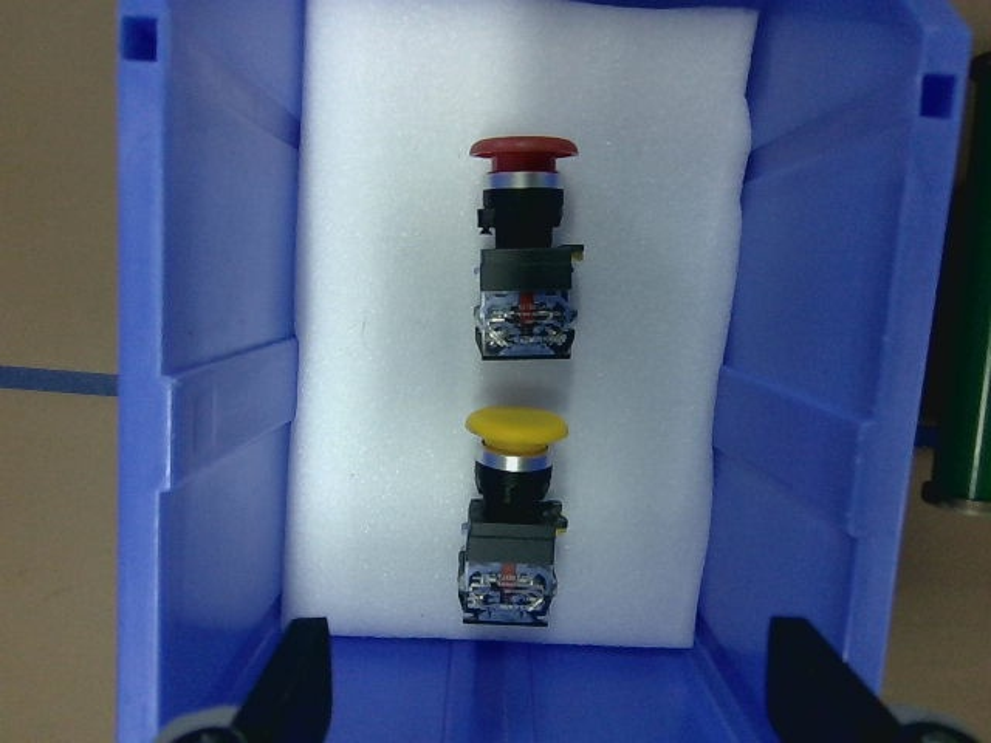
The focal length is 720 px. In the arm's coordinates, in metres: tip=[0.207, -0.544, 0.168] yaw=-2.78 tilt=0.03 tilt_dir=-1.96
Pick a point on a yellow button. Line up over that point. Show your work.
Yellow button: at (517, 432)
Spot straight below the gripper: (529, 505)
Error right in the picture ~ -0.004 m
Error up in the picture ~ 0.028 m
Picture right, in the arm's axes = (cos(yaw), sin(yaw)) = (cos(-2.78), sin(-2.78)) = (-0.935, -0.354)
Picture up, in the arm's axes = (-sin(yaw), cos(yaw)) = (0.354, -0.935)
Move = error right * picture right + error up * picture up = -0.004 * (-0.935, -0.354) + 0.028 * (0.354, -0.935) = (0.014, -0.025) m
New position = tip + move = (0.207, -0.544) + (0.014, -0.025) = (0.221, -0.569) m
Length of the move = sqrt(0.014**2 + (-0.025)**2) = 0.029 m
Lined up to begin with (within 0.02 m)? 0.029 >= 0.02, so no
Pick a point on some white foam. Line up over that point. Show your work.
White foam: at (411, 78)
Spot straight below the gripper: (529, 505)
Error right in the picture ~ -0.041 m
Error up in the picture ~ 0.160 m
Picture right, in the arm's axes = (cos(yaw), sin(yaw)) = (cos(-2.78), sin(-2.78)) = (-0.935, -0.354)
Picture up, in the arm's axes = (-sin(yaw), cos(yaw)) = (0.354, -0.935)
Move = error right * picture right + error up * picture up = -0.041 * (-0.935, -0.354) + 0.160 * (0.354, -0.935) = (0.095, -0.135) m
New position = tip + move = (0.207, -0.544) + (0.095, -0.135) = (0.302, -0.679) m
Length of the move = sqrt(0.095**2 + (-0.135)**2) = 0.165 m
Lined up to begin with (within 0.02 m)? 0.165 >= 0.02, so no
